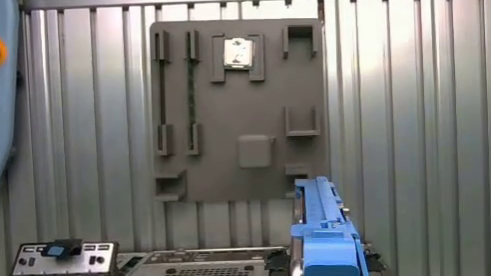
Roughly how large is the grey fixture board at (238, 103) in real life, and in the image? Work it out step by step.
True size ≈ 21.2 cm
Edge pixels: (236, 21), (242, 198)
Size in the image = √((242 − 236)² + (198 − 21)²) = 177 px
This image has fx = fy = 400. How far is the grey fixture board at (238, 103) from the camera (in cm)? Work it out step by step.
Depth = focal length × true size ÷ size in the image = 400 × 21.2 ÷ 177 = 47.9 cm
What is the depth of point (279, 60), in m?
0.474
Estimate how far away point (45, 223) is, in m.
0.482
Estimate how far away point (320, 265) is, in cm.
11.6
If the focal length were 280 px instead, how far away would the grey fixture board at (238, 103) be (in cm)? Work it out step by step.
Depth = focal length × true size ÷ size in the image = 280 × 21.2 ÷ 177 = 33.5 cm
